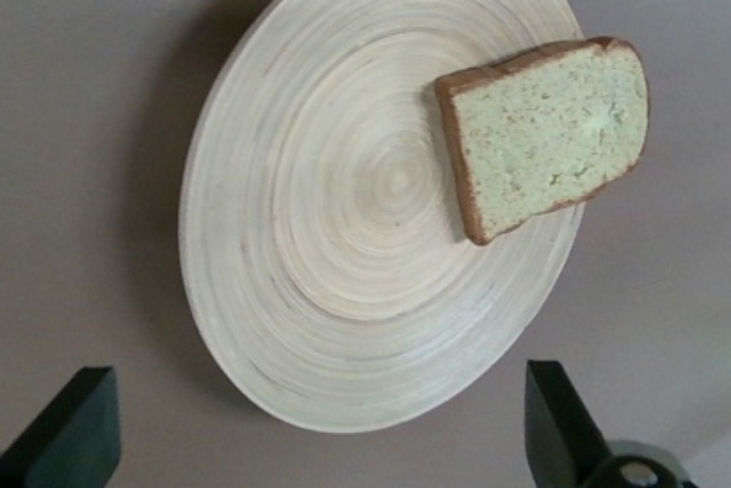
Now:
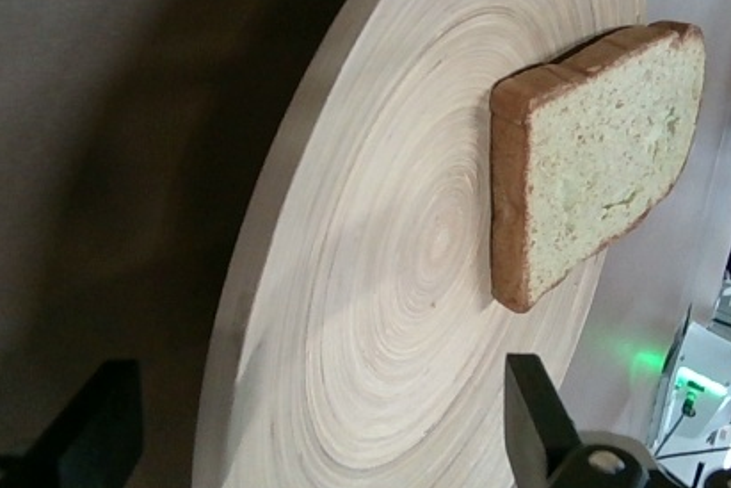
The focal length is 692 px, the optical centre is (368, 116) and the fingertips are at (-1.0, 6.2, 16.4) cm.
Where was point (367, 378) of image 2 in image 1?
[335, 256]
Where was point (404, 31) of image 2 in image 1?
[319, 40]
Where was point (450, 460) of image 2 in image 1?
[425, 339]
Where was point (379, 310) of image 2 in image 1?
[342, 214]
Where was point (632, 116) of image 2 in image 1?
[563, 106]
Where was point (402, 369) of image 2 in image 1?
[370, 261]
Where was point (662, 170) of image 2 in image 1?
[614, 152]
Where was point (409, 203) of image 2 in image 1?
[361, 149]
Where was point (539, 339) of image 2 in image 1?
[515, 276]
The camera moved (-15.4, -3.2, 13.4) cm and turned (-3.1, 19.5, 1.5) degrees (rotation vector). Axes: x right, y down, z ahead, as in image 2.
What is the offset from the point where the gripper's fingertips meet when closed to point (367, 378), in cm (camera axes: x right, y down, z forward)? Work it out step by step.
Same point in image 1: (335, 256)
Lens distortion: small
Corrected for the turn = (335, 256) rotated by (3.1, -19.5, -1.5) degrees = (90, 230)
Disparity in x = 90 - 367 = -277 px
Pixels from centre = 90 - 368 = -278 px
Depth = (focal length · move right - pixels from centre · move ahead) / disparity = (692 · (-15.4) - (-278) · 13.4) / (-277) = (-10656.8 - (-3725.2)) / (-277) = -6931.6 / (-277) = 25.0 cm
Right of the camera = (x - centre x) · depth / focal length = (367 - 368) · 25.0 / 692 = 0.0 cm
Down from the camera = (y - centre y) · depth / focal length = (378 - 116) · 25.0 / 692 = 9.5 cm
From the fingertips = (right, down, depth) - fingertips = (0.0, 9.5, 25.0) - (-1.0, 6.2, 16.4) = (1.0, 3.3, 8.6) cm
Would closing now pinch that exact spot? no
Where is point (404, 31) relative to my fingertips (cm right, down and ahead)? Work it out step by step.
Same point in image 1: (319, 40)
Lens distortion: small
Corrected for the turn = (319, 40) rotated by (3.1, -19.5, -1.5) degrees = (62, -2)
Disparity in x = 62 - 404 = -342 px
Pixels from centre = 62 - 368 = -306 px
Depth = (focal length · move right - pixels from centre · move ahead) / disparity = (692 · (-15.4) - (-306) · 13.4) / (-342) = (-10656.8 - (-4100.4)) / (-342) = -6556.4 / (-342) = 19.2 cm
Right of the camera = (x - centre x) · depth / focal length = (404 - 368) · 19.2 / 692 = 1.0 cm
Down from the camera = (y - centre y) · depth / focal length = (31 - 116) · 19.2 / 692 = -2.4 cm
From the fingertips = (right, down, depth) - fingertips = (1.0, -2.4, 19.2) - (-1.0, 6.2, 16.4) = (2.0, -8.6, 2.8) cm
Would closing now pinch that exact spot? no
